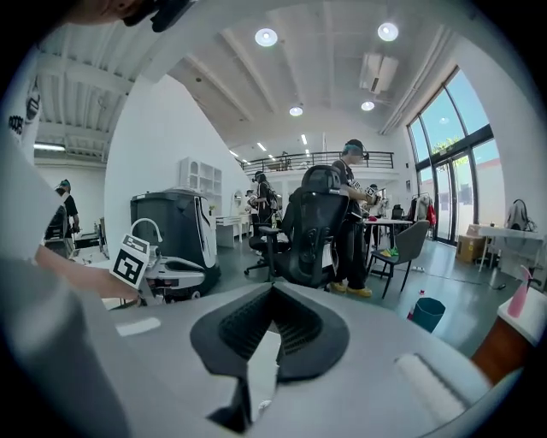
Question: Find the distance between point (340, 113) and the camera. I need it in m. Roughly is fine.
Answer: 4.05 meters

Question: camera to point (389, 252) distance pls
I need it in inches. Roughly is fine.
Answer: 40 inches

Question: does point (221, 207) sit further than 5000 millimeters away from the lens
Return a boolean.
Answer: false

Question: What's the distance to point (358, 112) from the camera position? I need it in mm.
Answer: 3785 millimeters

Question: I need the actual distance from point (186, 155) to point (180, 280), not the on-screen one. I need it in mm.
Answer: 2604 millimeters

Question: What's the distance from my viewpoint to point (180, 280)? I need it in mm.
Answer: 207 millimeters

